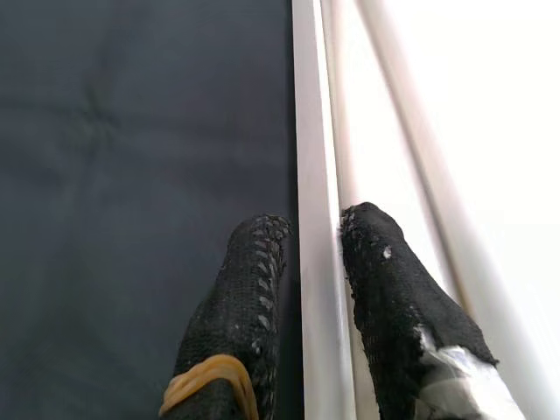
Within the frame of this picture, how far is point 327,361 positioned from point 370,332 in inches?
1.07

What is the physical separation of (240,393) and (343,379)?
0.041 metres

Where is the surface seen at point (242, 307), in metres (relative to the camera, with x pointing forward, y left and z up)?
(0.062, 0.007, -0.018)

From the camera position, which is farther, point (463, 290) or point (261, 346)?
point (463, 290)

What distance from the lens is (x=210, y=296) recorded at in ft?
0.220

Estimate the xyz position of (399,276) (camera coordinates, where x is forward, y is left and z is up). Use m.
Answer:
(0.066, -0.023, -0.013)

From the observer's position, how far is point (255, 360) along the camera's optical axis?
0.057 m

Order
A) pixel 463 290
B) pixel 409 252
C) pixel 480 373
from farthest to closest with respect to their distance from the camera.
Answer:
pixel 463 290, pixel 409 252, pixel 480 373

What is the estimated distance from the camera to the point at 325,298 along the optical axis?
0.097 meters

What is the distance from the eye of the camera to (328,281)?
0.322ft

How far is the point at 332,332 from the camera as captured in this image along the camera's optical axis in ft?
0.304

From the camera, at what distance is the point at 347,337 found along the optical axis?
91 mm

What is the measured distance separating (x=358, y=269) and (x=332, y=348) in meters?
0.026

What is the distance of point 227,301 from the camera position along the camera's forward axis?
6.3 cm

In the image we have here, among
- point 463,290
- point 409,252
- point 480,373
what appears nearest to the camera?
point 480,373

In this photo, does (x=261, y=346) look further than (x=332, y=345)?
No

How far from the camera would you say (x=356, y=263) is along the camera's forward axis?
0.081 metres

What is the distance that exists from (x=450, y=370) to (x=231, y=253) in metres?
0.046

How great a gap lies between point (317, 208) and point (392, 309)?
0.053 metres

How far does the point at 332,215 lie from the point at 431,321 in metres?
0.049

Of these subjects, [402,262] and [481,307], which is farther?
[481,307]

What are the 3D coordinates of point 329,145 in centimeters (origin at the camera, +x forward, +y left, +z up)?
(12.5, -1.8, 2.1)

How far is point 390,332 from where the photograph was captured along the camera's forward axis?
0.061 m
